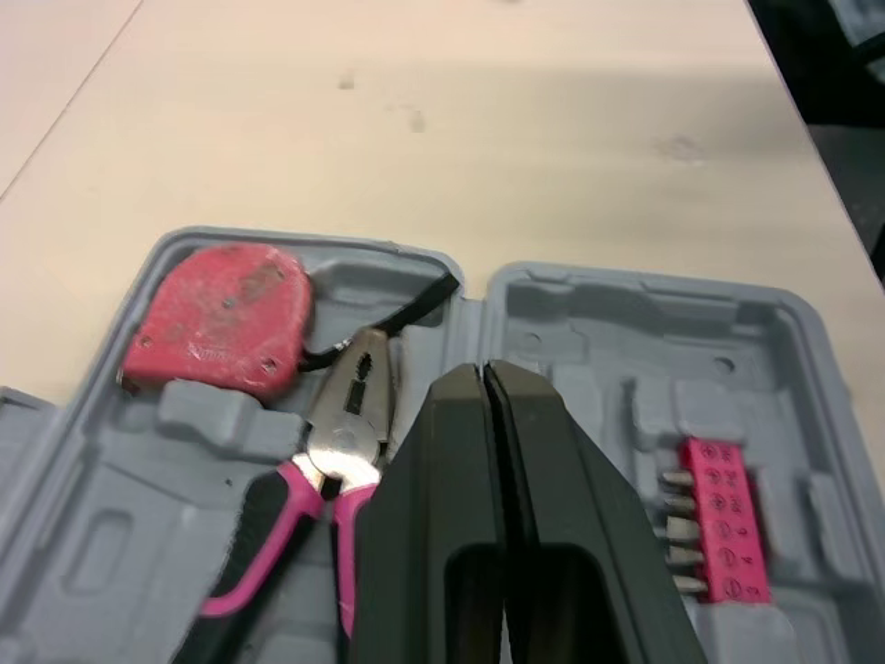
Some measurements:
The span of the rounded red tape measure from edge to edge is 5.6 centimetres.
